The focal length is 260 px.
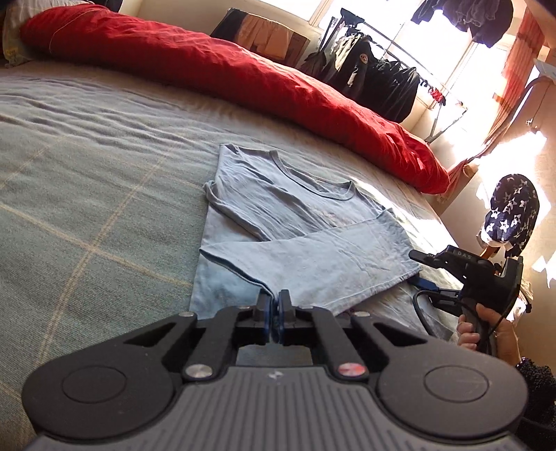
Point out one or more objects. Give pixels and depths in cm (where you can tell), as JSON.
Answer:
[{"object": "grey-green checked bed cover", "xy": [87, 194], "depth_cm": 22.4}, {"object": "light blue cotton t-shirt", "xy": [295, 222], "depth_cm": 34.6}, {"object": "metal clothes rack", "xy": [392, 43]}, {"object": "long red duvet", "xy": [243, 80], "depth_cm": 62.7}]

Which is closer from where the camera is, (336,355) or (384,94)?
(336,355)

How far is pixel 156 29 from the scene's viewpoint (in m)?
0.610

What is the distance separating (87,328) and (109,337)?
0.062 ft

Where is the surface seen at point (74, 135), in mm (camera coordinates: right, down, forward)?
(-297, -146, 276)

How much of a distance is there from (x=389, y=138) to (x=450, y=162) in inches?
60.53

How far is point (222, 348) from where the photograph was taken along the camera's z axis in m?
0.069

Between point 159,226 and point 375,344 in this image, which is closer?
point 375,344

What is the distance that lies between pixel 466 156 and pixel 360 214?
1946 mm

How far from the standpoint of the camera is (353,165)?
2.350 feet

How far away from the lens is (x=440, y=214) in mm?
1843

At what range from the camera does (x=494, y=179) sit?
136.8 cm

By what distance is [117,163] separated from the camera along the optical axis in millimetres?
278

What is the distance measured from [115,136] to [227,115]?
32.6cm

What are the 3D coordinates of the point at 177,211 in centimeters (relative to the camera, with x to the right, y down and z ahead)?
(-10.9, -2.6, 27.2)

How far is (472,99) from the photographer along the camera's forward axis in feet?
5.236

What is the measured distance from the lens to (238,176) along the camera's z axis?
36.2 cm

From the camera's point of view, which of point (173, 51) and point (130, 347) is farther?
point (173, 51)
